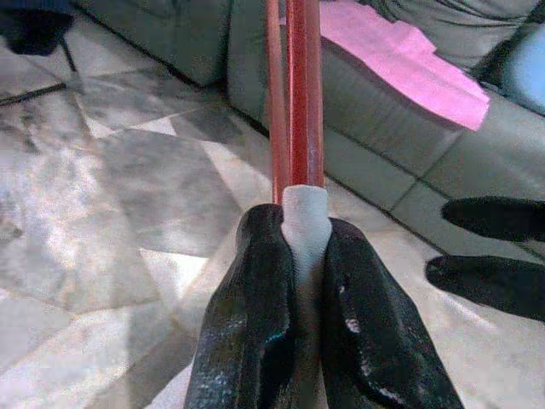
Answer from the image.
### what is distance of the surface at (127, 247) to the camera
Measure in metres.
0.82

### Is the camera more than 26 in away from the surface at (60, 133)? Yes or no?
Yes

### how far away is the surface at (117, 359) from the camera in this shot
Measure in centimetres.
67

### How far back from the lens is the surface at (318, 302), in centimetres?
7

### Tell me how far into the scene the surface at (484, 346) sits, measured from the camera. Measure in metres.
0.94

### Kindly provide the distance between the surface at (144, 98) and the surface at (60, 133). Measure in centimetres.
31

